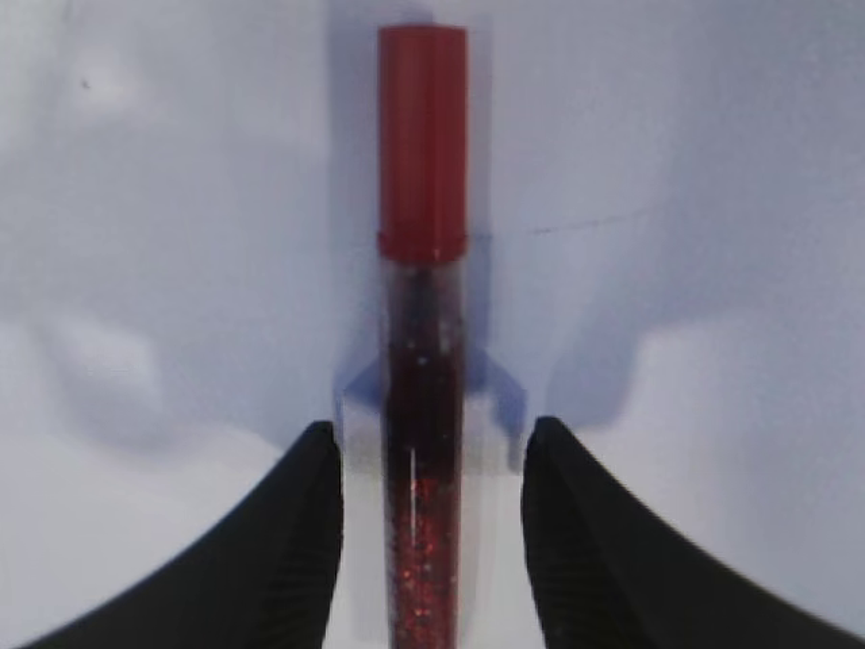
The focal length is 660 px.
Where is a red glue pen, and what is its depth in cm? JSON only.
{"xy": [422, 57], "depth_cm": 8.9}
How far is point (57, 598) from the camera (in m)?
0.15
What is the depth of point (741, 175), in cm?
10.4
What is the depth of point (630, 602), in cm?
6.6
